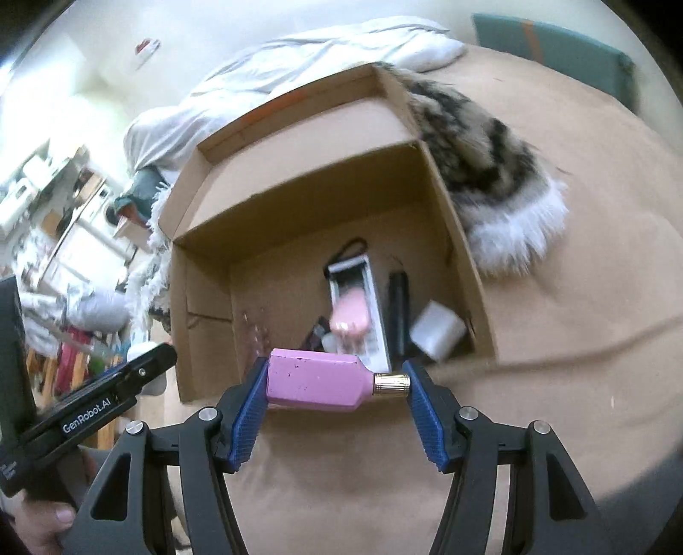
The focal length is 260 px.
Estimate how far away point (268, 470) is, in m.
0.23
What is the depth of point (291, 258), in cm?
31.5
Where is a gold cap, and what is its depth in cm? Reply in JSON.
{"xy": [391, 385], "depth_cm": 10.1}
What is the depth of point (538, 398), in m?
0.17
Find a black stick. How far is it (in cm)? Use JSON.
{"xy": [398, 308], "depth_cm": 24.1}
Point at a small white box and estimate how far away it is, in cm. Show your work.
Pixel: (438, 329)
Edges: (421, 351), (453, 311)
Span in pixels = sqrt((453 - 421)^2 + (351 - 311)^2) = 51 px
Actual span: about 4.4 cm
Depth = focal length * actual span / span in pixels = 260 * 4.4 / 51 = 22.4 cm
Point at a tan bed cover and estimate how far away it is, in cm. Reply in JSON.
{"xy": [555, 342], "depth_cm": 18.9}
